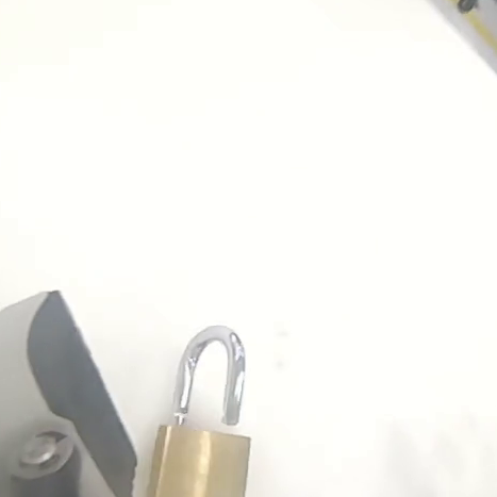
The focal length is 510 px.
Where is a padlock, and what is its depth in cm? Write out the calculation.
Pixel: (197, 466)
Edges: (155, 440), (249, 449)
Size in the image = √((249 − 155)² + (449 − 440)²) = 94 px
True size ≈ 4.0 cm
Depth = focal length × true size ÷ size in the image = 510 × 4.0 ÷ 94 = 21.7 cm
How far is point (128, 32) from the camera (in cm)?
22.8
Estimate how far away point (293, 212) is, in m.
0.294
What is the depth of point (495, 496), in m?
0.461
